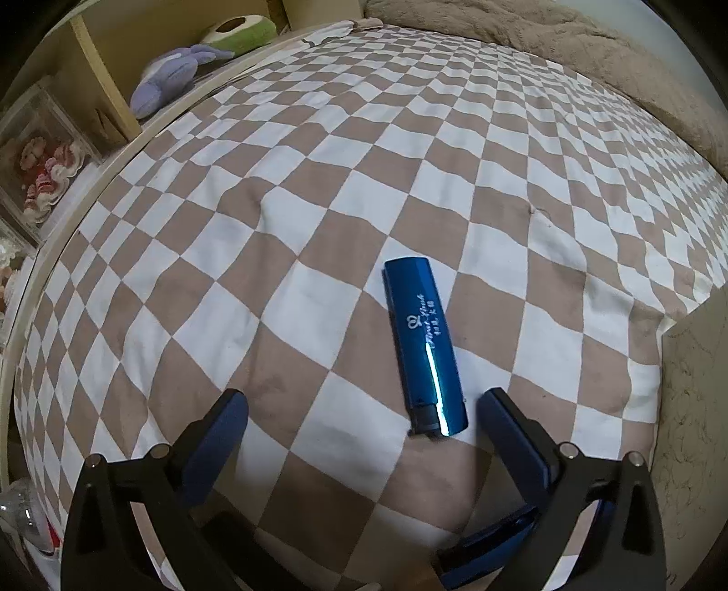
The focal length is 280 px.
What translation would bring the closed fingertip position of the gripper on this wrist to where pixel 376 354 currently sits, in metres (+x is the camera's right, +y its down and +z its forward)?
(0.007, -0.017, -0.016)

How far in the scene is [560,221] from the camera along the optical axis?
14.7 centimetres

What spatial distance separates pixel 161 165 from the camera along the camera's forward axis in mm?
197

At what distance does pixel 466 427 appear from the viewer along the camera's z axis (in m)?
0.10

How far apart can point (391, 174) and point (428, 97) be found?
0.15m

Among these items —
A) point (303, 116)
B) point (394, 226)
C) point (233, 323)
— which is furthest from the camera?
point (303, 116)

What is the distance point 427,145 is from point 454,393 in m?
0.18

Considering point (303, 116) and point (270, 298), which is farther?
point (303, 116)

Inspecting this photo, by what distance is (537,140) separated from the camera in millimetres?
188

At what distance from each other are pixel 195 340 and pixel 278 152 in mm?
149

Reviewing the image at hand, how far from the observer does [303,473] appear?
0.309 feet

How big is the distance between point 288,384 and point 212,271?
7.7cm

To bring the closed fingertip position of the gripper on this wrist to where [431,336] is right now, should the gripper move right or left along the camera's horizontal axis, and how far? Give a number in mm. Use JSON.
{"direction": "right", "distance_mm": 29}

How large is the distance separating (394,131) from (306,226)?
12.0cm

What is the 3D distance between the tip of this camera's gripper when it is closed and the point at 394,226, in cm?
8.4

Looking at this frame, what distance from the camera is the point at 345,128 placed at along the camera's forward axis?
19.3cm

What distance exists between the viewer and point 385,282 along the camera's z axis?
0.424 feet

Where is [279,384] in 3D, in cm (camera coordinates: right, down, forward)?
(-3.4, 3.0, 10.9)

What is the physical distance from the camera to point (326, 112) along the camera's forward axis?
207mm

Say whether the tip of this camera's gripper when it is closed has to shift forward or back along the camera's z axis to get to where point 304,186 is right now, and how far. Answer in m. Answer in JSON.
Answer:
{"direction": "forward", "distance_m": 0.030}

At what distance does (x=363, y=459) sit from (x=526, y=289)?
11.2 centimetres

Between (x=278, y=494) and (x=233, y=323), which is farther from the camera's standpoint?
(x=233, y=323)

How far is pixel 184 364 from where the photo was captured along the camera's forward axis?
11.4 centimetres

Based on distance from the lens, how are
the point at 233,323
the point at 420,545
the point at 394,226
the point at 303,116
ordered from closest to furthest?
the point at 420,545, the point at 233,323, the point at 394,226, the point at 303,116

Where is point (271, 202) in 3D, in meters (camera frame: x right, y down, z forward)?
(-0.054, -0.066, 0.154)

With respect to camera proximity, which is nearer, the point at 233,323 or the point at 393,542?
the point at 393,542

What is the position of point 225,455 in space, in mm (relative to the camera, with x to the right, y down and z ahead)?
(-48, 51, 82)
